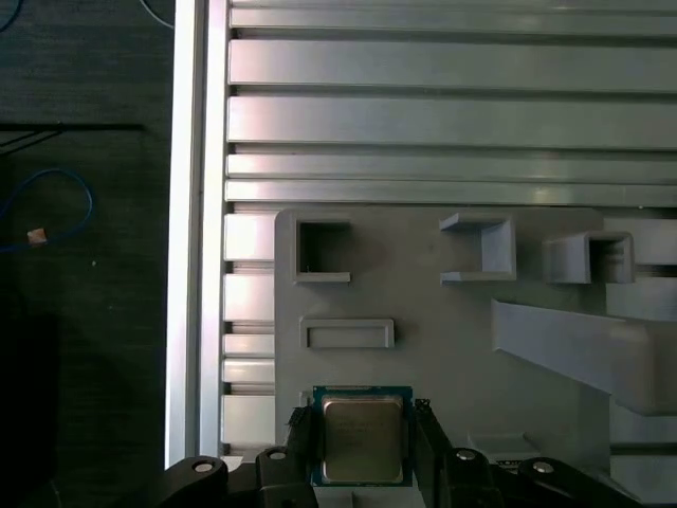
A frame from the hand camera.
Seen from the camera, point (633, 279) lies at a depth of 0.235m.
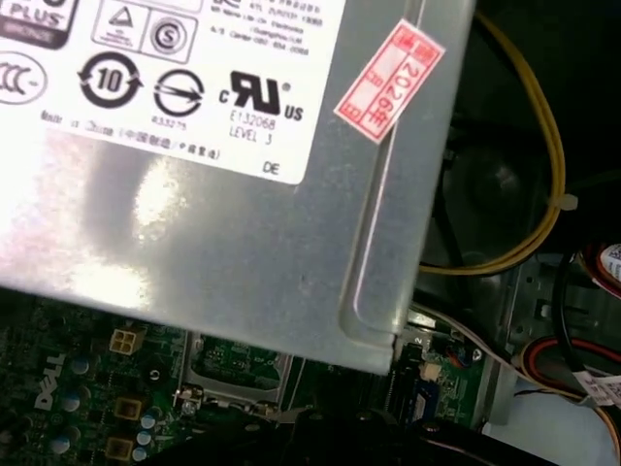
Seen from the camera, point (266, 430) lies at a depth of 0.098m.
